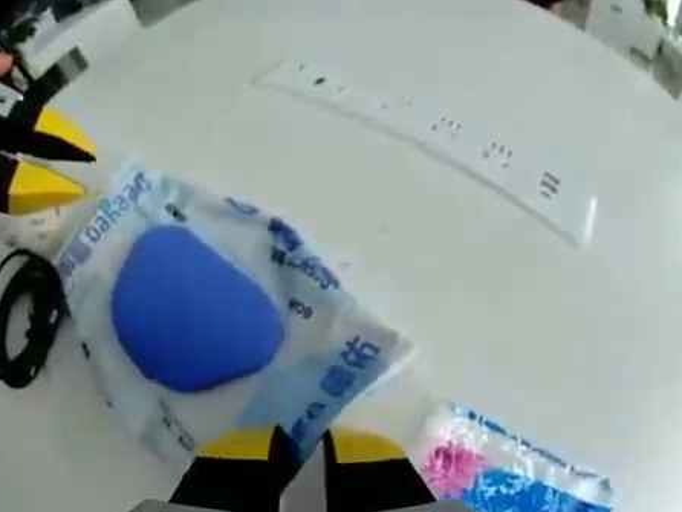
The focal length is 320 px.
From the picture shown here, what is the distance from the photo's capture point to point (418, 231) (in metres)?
0.175

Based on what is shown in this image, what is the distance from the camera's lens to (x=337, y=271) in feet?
0.544

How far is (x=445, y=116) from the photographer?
22.2 cm

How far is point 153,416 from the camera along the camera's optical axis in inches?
4.69

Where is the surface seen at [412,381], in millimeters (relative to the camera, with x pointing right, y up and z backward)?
(34, -56, -138)

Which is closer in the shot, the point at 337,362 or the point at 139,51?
the point at 337,362

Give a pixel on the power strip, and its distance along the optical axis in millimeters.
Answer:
(430,132), 213 millimeters

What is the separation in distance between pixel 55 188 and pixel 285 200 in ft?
0.444

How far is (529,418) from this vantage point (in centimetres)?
12.5

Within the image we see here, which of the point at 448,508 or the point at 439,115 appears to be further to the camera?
the point at 439,115

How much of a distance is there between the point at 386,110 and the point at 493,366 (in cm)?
18.6

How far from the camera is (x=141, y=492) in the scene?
0.361ft

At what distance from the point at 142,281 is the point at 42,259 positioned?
11.6 cm

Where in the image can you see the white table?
(598, 323)

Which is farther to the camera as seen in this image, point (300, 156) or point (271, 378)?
point (300, 156)

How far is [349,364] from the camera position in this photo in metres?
0.126

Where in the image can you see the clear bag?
(204, 326)

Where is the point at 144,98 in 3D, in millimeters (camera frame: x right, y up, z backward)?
(-206, 180, -277)

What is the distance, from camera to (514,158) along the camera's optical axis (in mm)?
201

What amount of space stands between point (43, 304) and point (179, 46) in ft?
1.249
